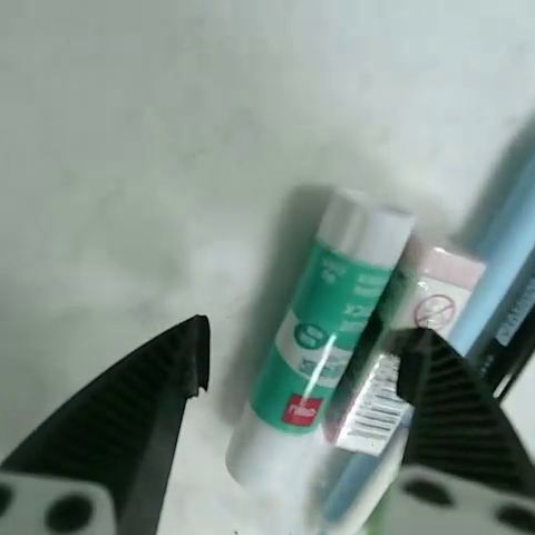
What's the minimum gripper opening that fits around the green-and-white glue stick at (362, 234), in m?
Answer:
0.018 metres
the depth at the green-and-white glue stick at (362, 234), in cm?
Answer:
11.4 centimetres
